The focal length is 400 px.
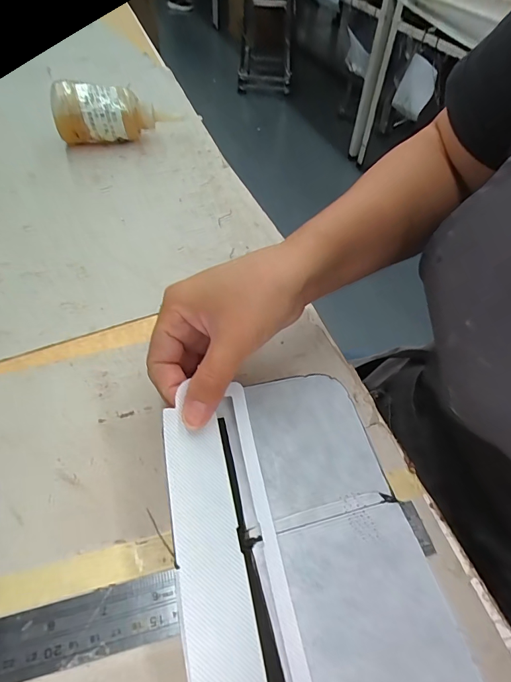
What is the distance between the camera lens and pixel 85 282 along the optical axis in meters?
0.340

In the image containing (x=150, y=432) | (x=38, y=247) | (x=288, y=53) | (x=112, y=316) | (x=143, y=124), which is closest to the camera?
(x=150, y=432)

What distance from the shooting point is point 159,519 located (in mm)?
230

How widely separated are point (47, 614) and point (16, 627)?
1.5 cm

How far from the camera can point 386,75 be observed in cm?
149.3

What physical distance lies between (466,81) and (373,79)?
59.15 inches

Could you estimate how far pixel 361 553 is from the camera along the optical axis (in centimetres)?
21.8

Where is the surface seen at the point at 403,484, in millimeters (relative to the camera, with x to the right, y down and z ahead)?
(91, 88, 243)

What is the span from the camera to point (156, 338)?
9.08 inches

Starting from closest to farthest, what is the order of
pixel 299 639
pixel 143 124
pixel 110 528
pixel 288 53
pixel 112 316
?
1. pixel 299 639
2. pixel 110 528
3. pixel 112 316
4. pixel 143 124
5. pixel 288 53

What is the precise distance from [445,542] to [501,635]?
0.147 feet

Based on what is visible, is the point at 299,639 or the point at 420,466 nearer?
the point at 299,639

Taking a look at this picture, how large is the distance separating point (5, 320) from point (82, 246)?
0.095 m

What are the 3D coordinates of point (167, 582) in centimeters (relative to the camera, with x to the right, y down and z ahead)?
(-4.7, 12.8, 21.0)

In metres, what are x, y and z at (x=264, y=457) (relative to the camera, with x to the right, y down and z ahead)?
(0.006, 0.074, 0.250)

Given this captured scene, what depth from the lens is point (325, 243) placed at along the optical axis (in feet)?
0.808

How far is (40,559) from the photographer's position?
0.711ft

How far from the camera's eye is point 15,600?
205 mm

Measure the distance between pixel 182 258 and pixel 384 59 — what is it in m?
1.549

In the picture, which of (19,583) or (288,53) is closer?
(19,583)

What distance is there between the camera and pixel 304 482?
0.796ft

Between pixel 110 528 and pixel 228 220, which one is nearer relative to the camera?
pixel 110 528
